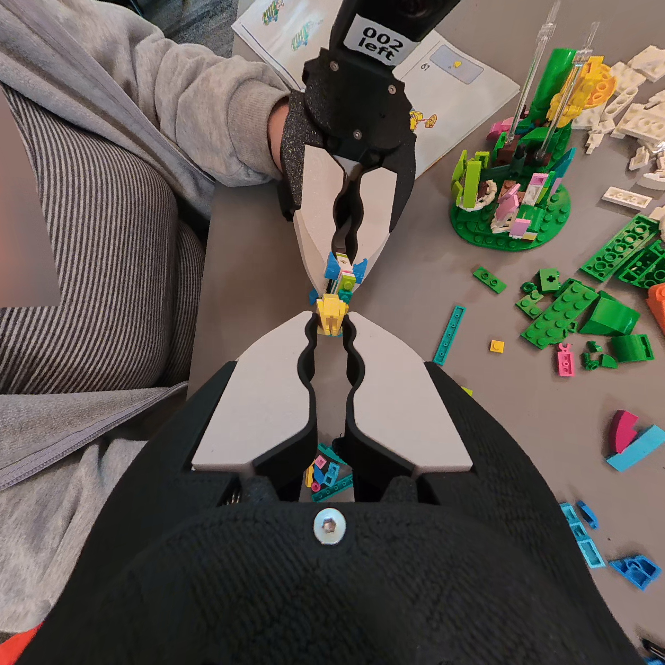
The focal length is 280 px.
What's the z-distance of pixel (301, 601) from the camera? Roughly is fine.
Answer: I'd estimate 4 centimeters.
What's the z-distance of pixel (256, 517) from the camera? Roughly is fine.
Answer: I'd estimate 5 centimeters.
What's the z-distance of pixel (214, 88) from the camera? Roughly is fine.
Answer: I'd estimate 25 centimeters.
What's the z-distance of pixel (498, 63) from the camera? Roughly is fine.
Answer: I'd estimate 24 centimeters.
